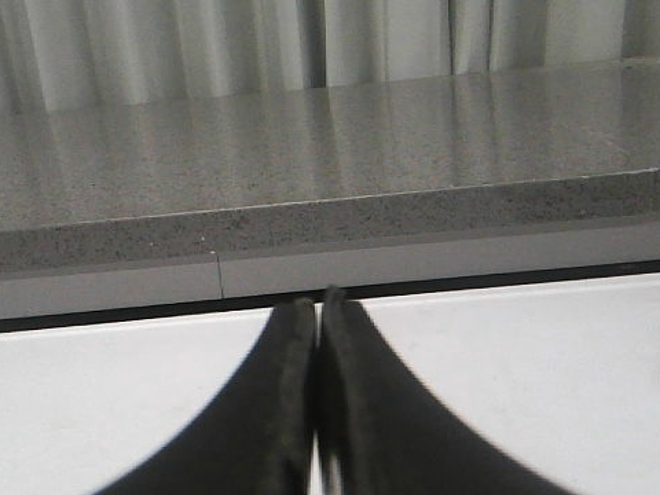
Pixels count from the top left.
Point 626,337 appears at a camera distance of 50.9 centimetres.
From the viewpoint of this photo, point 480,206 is 56.7 centimetres away.
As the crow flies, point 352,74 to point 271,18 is 16.7 centimetres.
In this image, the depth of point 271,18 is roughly 110.4 centimetres.
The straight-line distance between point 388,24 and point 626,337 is 75.0 centimetres.
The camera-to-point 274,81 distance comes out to 115.1 centimetres.
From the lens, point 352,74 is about 114.5 centimetres away.
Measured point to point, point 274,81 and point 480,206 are 67.4 centimetres apart.
